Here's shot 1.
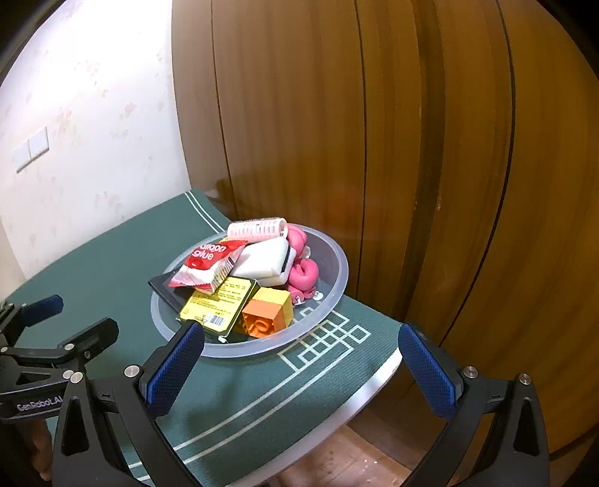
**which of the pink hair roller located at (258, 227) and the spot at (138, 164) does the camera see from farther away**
The spot at (138, 164) is more distant.

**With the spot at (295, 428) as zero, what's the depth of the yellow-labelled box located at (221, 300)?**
Just about 0.068m.

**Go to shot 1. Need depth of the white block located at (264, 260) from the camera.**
Approximately 0.205m.

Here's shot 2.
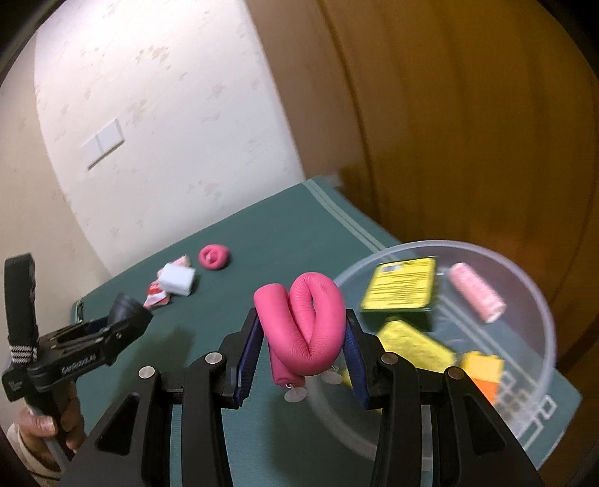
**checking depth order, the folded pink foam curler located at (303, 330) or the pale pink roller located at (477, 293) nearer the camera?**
It looks like the folded pink foam curler is nearer.

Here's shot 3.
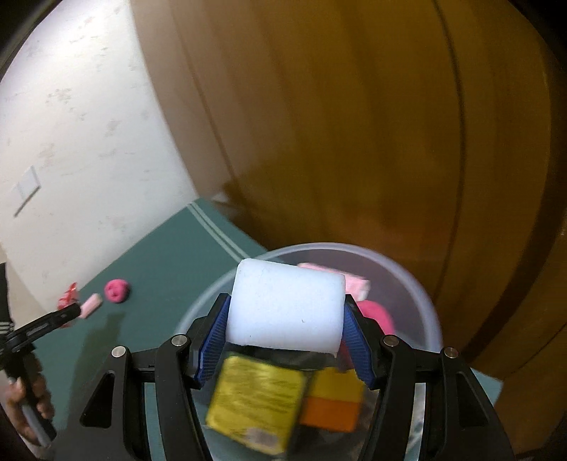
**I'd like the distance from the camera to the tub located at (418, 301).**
0.130m from the camera.

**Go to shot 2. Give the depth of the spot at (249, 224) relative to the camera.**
Estimated at 0.459m.

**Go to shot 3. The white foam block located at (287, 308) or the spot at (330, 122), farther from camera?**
The spot at (330, 122).

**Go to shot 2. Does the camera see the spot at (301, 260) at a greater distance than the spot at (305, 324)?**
yes

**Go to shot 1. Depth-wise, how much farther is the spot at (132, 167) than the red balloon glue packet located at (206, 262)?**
Roughly 0.388m farther from the camera.

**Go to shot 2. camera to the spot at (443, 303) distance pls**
Estimated at 0.203m.

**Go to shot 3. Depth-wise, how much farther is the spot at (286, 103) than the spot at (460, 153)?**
Around 0.072m, I think.

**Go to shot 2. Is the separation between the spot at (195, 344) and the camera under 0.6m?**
yes

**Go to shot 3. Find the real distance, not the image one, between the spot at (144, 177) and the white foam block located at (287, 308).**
It's about 0.677m.

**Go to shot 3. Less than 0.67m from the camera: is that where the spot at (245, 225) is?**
yes

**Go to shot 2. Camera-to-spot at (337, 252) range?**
Its depth is about 0.331m.

